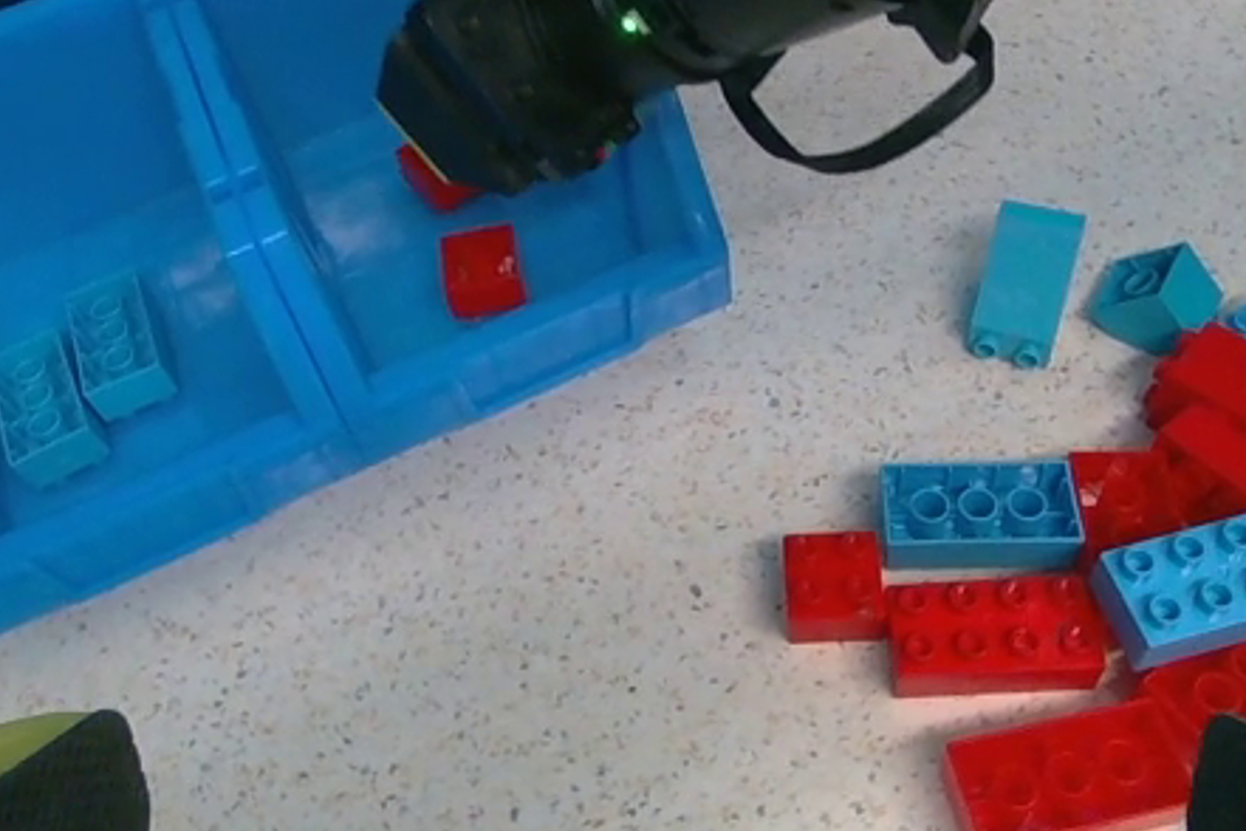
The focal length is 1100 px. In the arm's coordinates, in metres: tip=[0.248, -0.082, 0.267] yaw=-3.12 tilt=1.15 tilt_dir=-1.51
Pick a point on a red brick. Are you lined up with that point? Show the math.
Red brick: at (481, 269)
Spot straight below the gripper: below the image
Error right in the image ≈ -0.099 m
Error up in the image ≈ 0.288 m
Image right, in the arm's axes = (cos(yaw), sin(yaw)) = (cos(-3.12), sin(-3.12)) = (-1.000, -0.022)
Image up, in the arm's axes = (-sin(yaw), cos(yaw)) = (0.022, -1.000)
Move = error right × image right + error up × image up = -0.099 × (-1.000, -0.022) + 0.288 × (0.022, -1.000) = (0.105, -0.286) m
Goal = tip + move = (0.248, -0.082) + (0.105, -0.286) = (0.353, -0.368) m
Distance to move = √(0.105² + (-0.286)²) = 0.305 m
Lined up (within 0.02 m)? 0.305 ≥ 0.02, so no
